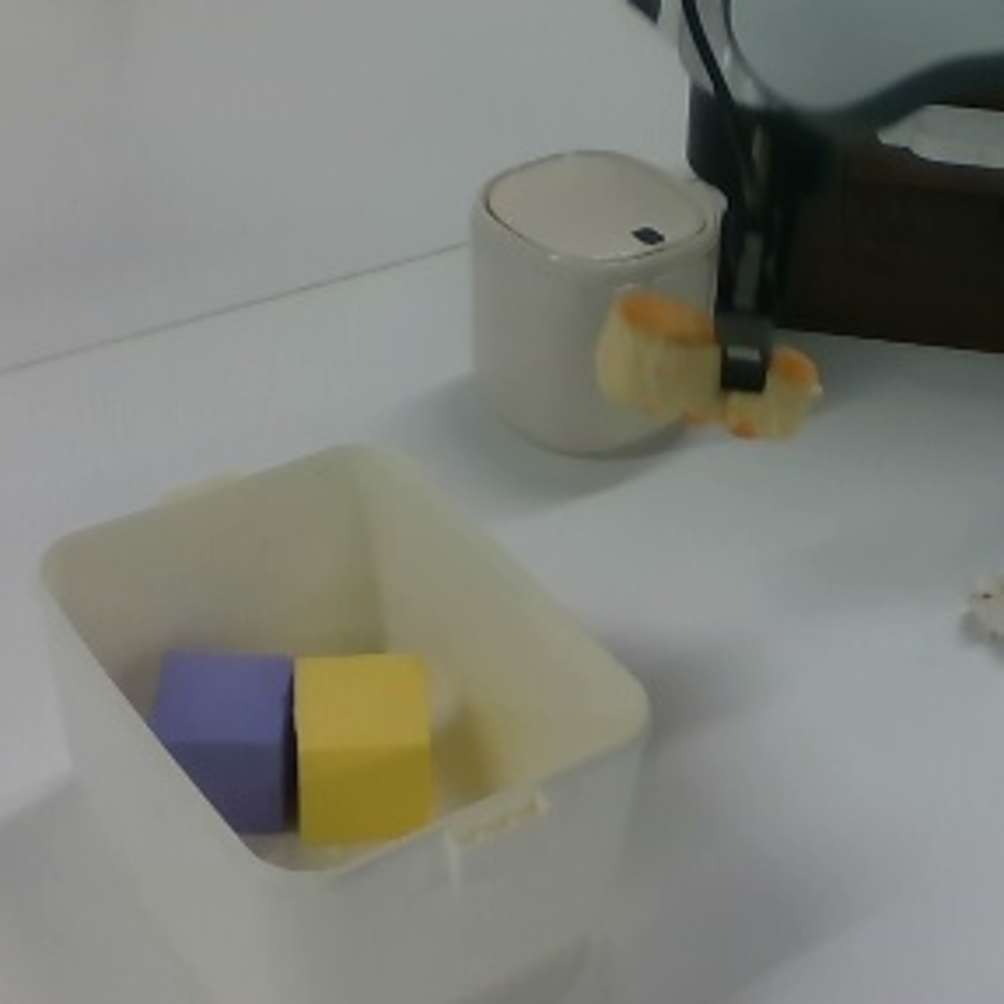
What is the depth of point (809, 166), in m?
0.95
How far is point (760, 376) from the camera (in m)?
1.05
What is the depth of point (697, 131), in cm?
95.6
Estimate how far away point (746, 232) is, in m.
0.97
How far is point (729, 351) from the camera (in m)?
1.04
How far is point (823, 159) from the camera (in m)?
0.95
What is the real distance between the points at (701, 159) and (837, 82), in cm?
19.8
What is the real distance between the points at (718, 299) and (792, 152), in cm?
7.5
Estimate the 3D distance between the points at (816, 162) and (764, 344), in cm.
9.8
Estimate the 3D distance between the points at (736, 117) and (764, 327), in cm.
10.2
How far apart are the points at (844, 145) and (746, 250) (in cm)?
6.5
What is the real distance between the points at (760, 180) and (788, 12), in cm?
19.1
